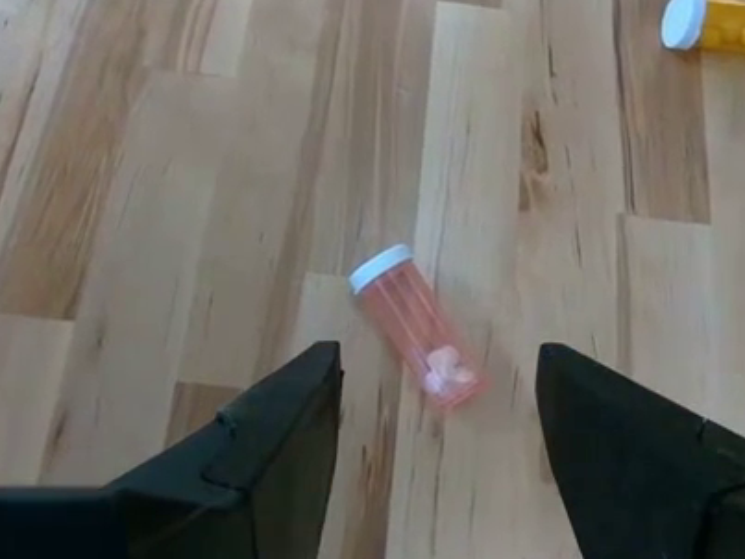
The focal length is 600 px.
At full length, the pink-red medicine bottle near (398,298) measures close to 0.06 m.
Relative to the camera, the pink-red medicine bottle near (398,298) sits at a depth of 0.24 m.
